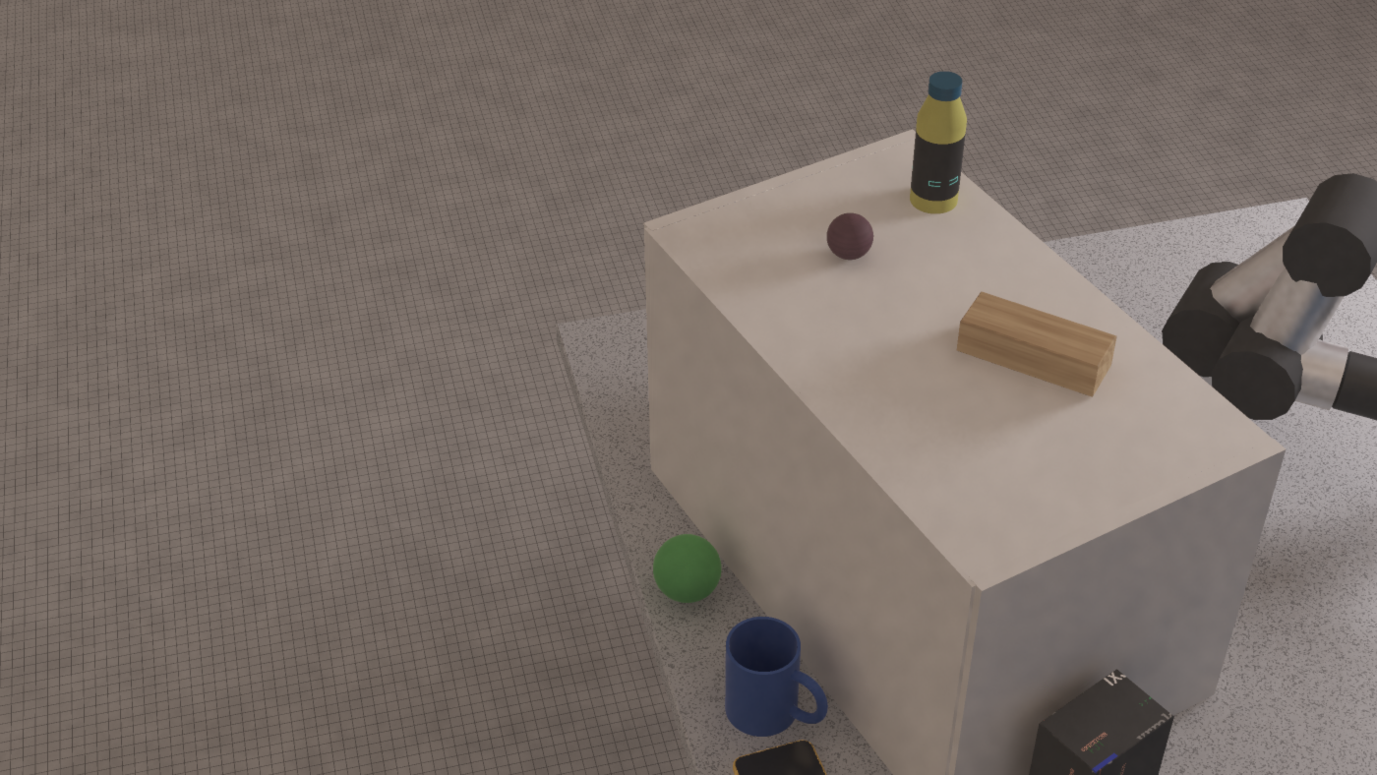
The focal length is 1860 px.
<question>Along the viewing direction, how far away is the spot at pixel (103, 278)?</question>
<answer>3.42 meters.</answer>
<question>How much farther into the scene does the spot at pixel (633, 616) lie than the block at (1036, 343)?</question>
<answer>1.25 meters.</answer>
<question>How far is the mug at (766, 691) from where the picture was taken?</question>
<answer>1.65 meters.</answer>
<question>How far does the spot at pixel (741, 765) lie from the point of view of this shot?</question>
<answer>1.66 meters.</answer>
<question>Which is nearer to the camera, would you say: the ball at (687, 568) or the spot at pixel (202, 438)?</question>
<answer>The ball at (687, 568).</answer>
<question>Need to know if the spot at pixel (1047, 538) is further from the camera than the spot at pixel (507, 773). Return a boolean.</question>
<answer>False</answer>
